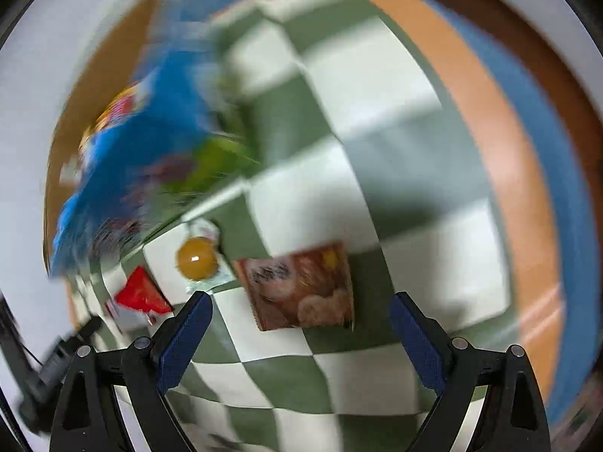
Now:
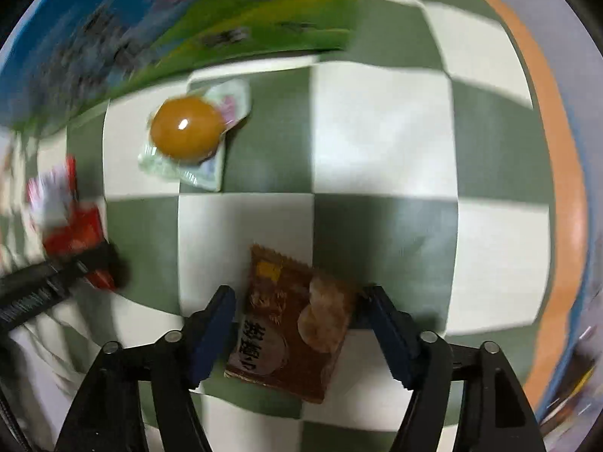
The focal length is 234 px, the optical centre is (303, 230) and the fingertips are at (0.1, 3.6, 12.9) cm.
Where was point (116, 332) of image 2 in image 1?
[205, 384]
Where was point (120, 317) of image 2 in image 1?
[206, 373]
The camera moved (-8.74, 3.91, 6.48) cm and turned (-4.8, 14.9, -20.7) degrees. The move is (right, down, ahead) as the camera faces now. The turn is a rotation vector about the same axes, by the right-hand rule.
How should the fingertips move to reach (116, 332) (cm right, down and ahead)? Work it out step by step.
In image 1: (205, 384)
Lens distortion: significant, but it mostly cancels in the depth
Without the rotation = (205, 384) rotated by (4.8, -14.9, 20.7) degrees = (75, 322)
Disparity in x = 75 - 116 = -41 px
Pixels from centre = 75 - 303 = -228 px
Depth = (focal length * move right - pixels from centre * move ahead) / disparity = (234 * (-8.74) - (-228) * 6.48) / (-41) = (-2045.16 - (-1477.44)) / (-41) = -567.72 / (-41) = 13.8 cm
Right of the camera ~ -16.3 cm
Down from the camera ~ 8.9 cm
Offset = (right, down, depth) - fingertips = (-16.3, 8.9, 13.8) - (0.1, 3.6, 12.9) = (-16.4, 5.3, 0.9) cm
Between the fingers? no
